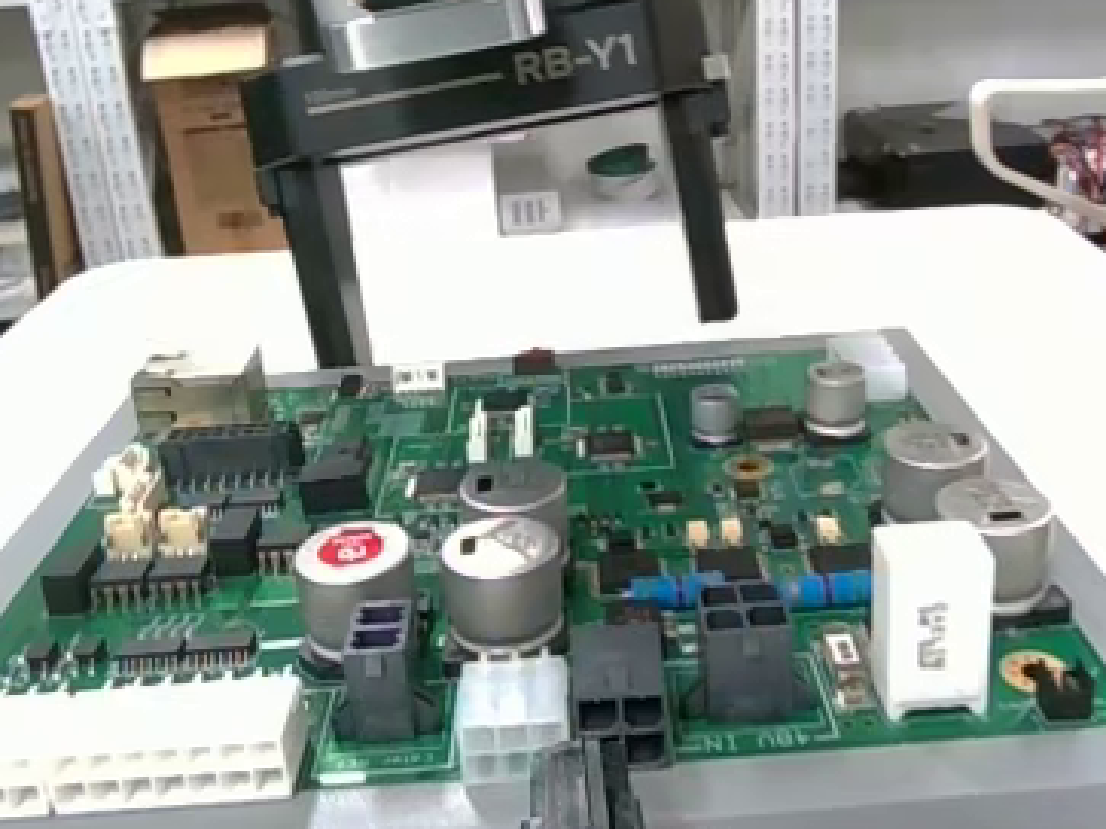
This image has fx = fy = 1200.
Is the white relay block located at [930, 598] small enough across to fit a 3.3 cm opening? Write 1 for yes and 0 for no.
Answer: 1
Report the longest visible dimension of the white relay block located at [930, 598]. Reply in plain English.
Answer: around 2.6 cm
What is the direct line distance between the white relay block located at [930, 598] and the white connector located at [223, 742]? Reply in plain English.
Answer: Roughly 9.5 cm in a straight line.
